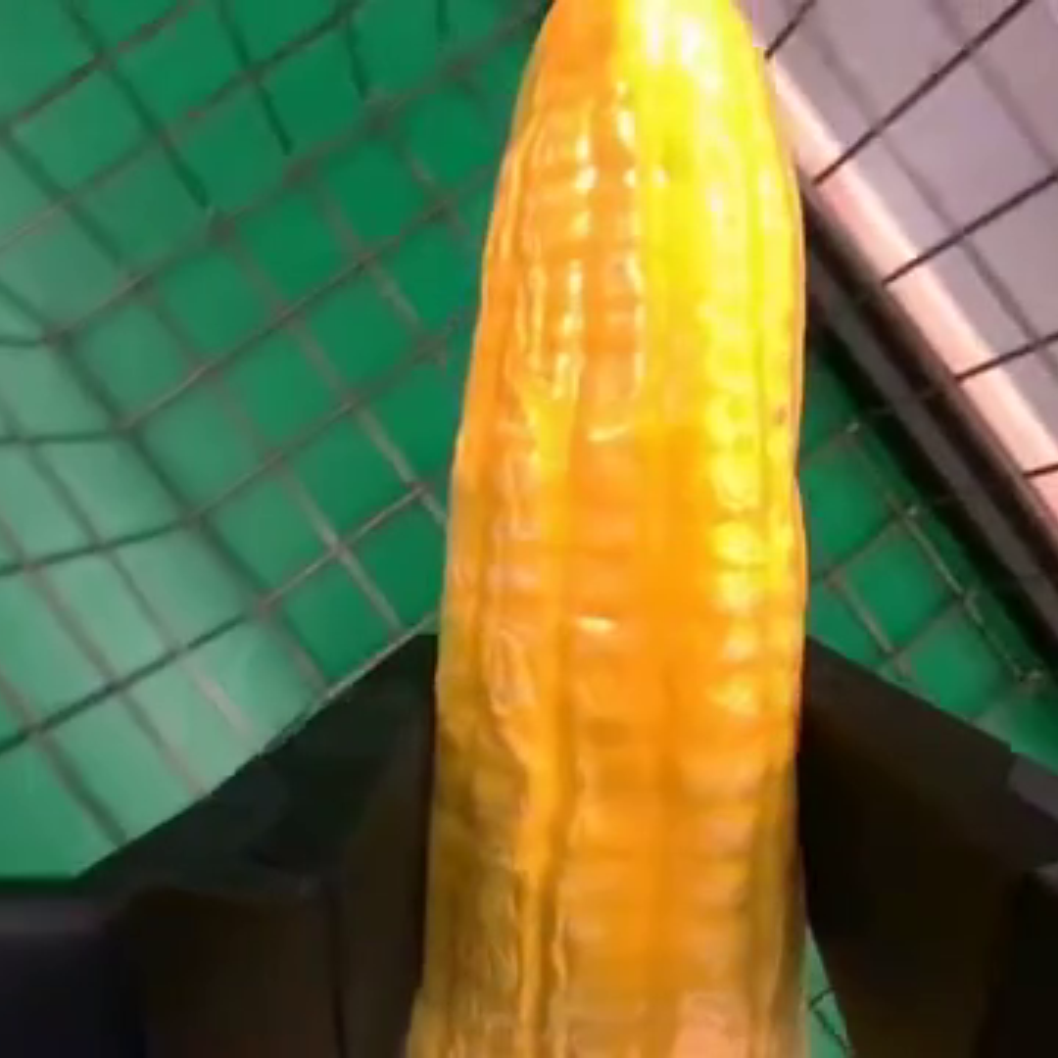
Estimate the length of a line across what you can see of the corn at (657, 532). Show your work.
True size ≈ 3.2 cm
Opposite edges: (452, 523), (804, 540)
Size in pixels = √((804 − 452)² + (540 − 523)²) = 352 px
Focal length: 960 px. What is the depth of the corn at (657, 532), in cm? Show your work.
Depth = focal length × true size / size in pixels = 960 × 3.2 / 352 = 8.7 cm
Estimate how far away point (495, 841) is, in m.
0.082
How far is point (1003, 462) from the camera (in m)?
0.250
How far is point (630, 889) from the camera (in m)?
0.080
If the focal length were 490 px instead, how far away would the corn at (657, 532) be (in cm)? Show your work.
Depth = focal length × true size / size in pixels = 490 × 3.2 / 352 = 4.5 cm
